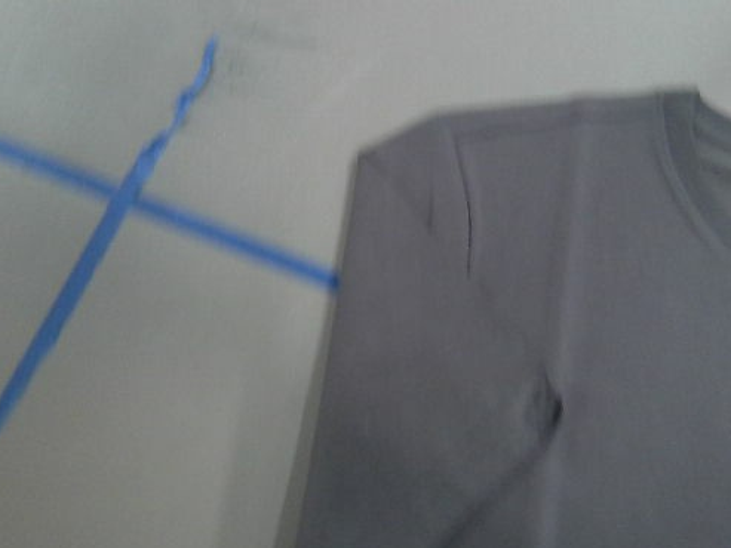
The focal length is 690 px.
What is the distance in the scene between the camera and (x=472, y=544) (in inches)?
11.63

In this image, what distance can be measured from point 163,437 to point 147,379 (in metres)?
0.03

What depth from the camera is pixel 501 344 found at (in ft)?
1.07

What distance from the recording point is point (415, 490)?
29.7 centimetres

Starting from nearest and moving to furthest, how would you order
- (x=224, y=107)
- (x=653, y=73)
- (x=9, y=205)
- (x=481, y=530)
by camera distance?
(x=481, y=530) → (x=9, y=205) → (x=224, y=107) → (x=653, y=73)

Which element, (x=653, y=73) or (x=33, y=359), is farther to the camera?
(x=653, y=73)

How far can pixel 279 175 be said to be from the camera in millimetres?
344

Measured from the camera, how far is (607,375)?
1.077 feet

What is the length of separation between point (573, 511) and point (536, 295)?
10.1 cm

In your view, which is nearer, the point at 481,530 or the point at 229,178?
the point at 481,530

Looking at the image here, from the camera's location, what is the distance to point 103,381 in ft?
0.98

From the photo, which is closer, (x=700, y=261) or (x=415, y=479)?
(x=415, y=479)

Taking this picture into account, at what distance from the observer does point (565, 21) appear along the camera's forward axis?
403 mm

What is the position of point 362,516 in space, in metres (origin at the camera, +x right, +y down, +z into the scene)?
(-0.001, 0.102, 0.293)

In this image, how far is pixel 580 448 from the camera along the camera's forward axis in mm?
315

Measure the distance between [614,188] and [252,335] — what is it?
0.20 metres

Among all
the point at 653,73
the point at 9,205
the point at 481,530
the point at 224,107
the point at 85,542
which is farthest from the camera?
the point at 653,73

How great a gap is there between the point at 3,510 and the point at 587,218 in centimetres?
29.8

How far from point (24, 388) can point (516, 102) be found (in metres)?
0.28

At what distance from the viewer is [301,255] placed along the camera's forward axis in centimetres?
33.1

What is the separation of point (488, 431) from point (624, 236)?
12.8cm

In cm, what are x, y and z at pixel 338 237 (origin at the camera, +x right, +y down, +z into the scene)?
(-1.3, -1.8, 33.6)

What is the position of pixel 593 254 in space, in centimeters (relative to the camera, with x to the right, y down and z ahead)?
(11.7, -1.0, 35.0)
